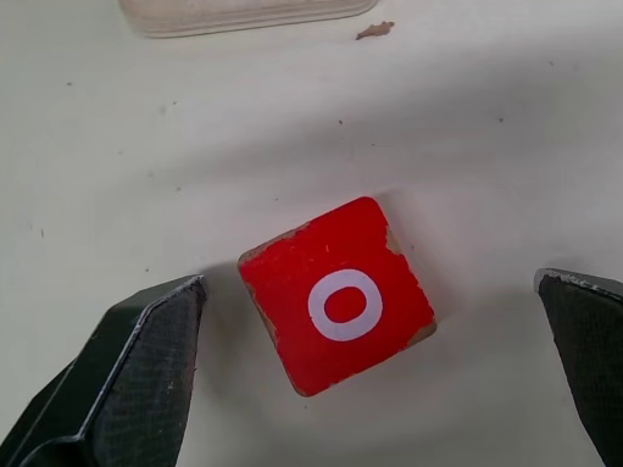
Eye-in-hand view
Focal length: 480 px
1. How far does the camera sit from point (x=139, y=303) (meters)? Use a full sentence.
In this image, the depth of point (x=139, y=303) is roughly 0.080 meters.
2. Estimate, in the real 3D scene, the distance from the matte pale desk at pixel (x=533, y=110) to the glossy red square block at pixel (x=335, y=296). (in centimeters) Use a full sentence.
As the crow flies, the matte pale desk at pixel (x=533, y=110) to the glossy red square block at pixel (x=335, y=296) is 6.7 centimeters.
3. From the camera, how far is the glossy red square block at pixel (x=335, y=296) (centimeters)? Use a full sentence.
The glossy red square block at pixel (x=335, y=296) has a depth from the camera of 9.7 centimeters.
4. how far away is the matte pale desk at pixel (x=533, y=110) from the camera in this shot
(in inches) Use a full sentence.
Looking through the camera, the matte pale desk at pixel (x=533, y=110) is about 4.5 inches away.
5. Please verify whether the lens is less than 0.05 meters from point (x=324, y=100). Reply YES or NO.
NO
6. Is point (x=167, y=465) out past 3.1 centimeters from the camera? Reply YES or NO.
YES
